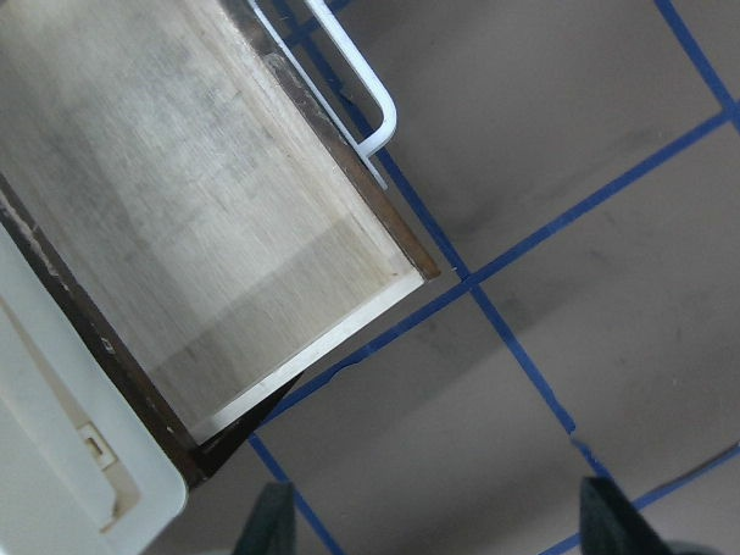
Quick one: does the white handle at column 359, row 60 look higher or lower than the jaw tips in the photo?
In the photo, the white handle at column 359, row 60 appears higher than the jaw tips.

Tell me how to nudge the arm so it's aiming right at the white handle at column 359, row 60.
31 millimeters left and 169 millimeters up to line up with the white handle at column 359, row 60.

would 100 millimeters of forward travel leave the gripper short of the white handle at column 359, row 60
Yes

